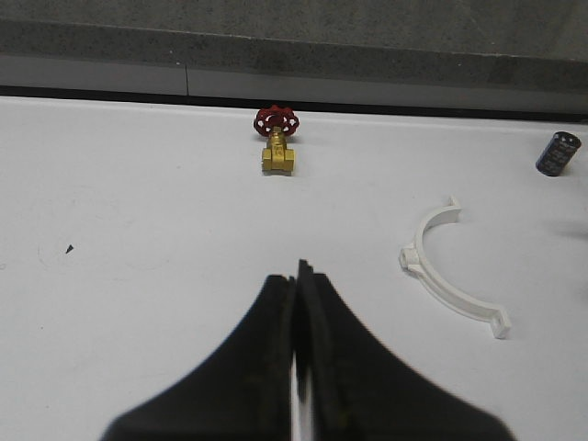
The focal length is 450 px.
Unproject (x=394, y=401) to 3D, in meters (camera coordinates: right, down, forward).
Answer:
(0.014, 0.029, 0.065)

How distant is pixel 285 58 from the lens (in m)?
0.529

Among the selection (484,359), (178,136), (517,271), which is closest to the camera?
(484,359)

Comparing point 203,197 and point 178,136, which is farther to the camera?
point 178,136

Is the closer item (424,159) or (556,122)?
(424,159)

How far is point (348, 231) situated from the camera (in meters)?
0.449

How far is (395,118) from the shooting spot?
59.4 cm

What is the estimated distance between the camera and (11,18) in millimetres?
478

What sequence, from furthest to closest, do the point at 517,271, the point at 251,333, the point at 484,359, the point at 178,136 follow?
the point at 178,136 → the point at 517,271 → the point at 484,359 → the point at 251,333

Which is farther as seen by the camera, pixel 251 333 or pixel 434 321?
pixel 434 321

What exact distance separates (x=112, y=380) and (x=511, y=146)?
517mm

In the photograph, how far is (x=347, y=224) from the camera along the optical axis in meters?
0.456

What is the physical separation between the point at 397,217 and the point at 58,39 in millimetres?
415

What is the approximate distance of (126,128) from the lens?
0.524 m

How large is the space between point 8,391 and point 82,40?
36.2 centimetres

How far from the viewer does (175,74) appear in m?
0.545

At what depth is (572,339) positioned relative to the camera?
38.8 centimetres

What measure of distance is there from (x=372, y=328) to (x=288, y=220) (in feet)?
0.443

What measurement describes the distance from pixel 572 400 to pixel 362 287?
181 mm

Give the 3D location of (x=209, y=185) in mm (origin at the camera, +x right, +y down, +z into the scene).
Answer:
(-90, -16, 474)

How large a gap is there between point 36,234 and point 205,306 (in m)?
0.170

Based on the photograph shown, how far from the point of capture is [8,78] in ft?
1.762

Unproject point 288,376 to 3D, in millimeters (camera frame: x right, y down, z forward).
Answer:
(-1, 31, 80)
